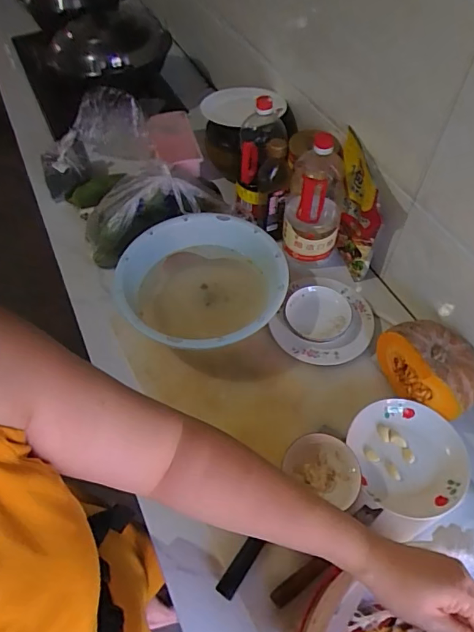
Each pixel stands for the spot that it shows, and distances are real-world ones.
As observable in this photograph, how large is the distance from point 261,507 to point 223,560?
311 mm

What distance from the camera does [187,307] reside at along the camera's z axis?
879 mm

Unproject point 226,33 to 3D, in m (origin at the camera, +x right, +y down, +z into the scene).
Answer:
(-0.027, -0.740, 1.165)

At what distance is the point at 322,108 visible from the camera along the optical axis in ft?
2.966

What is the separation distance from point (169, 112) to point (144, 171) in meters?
0.298

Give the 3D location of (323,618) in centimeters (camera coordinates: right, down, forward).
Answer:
(8.2, 28.9, 42.4)

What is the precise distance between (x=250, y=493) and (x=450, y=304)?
1.859ft

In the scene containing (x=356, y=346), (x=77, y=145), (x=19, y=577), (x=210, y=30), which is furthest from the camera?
(x=210, y=30)

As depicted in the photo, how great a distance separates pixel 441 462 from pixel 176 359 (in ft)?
1.582

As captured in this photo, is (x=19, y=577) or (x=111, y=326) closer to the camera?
(x=19, y=577)

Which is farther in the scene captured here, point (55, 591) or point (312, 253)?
point (312, 253)

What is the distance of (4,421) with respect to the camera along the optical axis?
26.9cm

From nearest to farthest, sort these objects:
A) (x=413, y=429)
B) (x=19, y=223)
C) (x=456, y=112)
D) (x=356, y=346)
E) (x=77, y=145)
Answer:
(x=456, y=112)
(x=413, y=429)
(x=356, y=346)
(x=77, y=145)
(x=19, y=223)

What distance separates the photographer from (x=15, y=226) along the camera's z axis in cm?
151.8

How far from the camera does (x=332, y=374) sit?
2.654 feet

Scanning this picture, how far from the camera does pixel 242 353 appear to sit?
0.819 metres

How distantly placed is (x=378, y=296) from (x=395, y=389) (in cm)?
20.9

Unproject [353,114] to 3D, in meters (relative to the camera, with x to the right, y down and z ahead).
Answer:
(0.228, -0.396, 0.873)

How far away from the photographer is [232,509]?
0.412m

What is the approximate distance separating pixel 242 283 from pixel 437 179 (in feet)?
1.272

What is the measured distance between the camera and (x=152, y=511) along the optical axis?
2.234 ft

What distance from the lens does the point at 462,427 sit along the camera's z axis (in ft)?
2.491

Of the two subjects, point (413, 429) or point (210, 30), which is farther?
point (210, 30)
